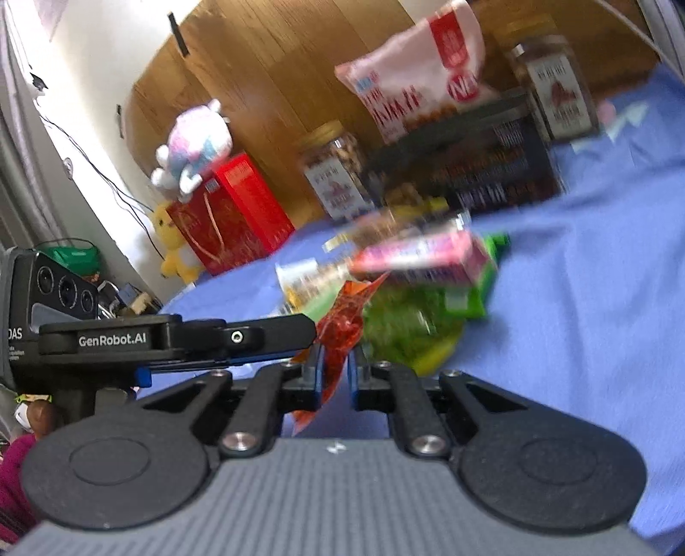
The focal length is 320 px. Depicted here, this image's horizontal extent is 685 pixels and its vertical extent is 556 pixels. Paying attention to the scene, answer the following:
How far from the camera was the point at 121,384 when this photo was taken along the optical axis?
13.4 cm

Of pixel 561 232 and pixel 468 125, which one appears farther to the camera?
pixel 468 125

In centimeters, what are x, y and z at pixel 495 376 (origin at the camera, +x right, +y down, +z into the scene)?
(8.4, 5.4, 14.7)

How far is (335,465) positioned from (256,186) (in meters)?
0.58

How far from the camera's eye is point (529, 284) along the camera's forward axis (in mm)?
177

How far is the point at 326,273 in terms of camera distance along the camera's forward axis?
0.31 metres

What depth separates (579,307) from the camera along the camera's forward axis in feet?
0.45

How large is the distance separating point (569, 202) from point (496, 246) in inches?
2.79

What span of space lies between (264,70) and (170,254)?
1.533 feet

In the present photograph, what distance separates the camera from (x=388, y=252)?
9.02 inches

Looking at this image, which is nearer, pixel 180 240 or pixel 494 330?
pixel 494 330

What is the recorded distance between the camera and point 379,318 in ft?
0.68

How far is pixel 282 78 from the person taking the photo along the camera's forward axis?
0.48m

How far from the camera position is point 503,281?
19.5cm

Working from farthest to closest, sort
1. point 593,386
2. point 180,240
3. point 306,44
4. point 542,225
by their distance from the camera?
point 180,240 > point 306,44 > point 542,225 > point 593,386

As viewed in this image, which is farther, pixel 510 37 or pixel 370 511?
pixel 510 37

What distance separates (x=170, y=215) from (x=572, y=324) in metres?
0.70

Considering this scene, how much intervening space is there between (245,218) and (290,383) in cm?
49.4

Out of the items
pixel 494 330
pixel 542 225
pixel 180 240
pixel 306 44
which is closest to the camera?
pixel 494 330

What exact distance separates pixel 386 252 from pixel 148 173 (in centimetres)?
78.2

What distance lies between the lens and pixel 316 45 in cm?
42.1

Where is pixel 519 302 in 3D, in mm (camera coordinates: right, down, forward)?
(114, 17, 172)

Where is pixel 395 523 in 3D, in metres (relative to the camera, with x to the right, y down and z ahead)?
(0.009, 0.037, 0.036)
